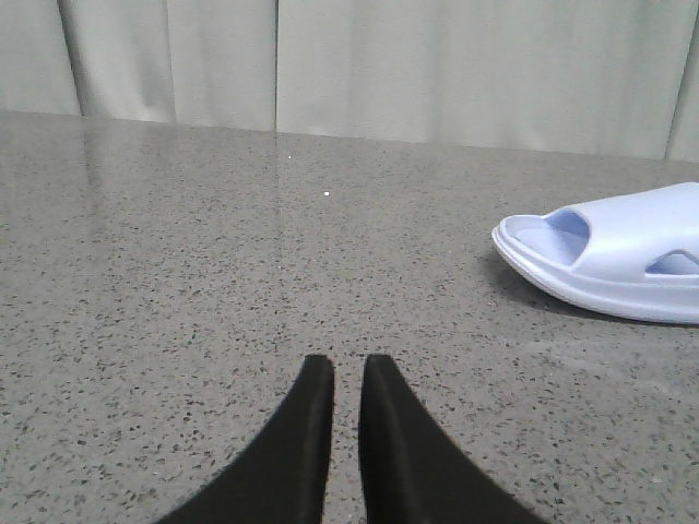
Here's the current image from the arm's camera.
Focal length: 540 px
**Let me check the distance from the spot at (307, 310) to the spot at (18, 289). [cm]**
roughly 15.8 cm

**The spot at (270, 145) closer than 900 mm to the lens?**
yes

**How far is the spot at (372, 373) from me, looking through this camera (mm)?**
Its depth is about 102 mm.

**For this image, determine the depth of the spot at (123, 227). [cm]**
Estimated at 37.4 cm.

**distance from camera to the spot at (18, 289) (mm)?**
Approximately 296 mm.

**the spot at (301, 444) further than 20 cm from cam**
no

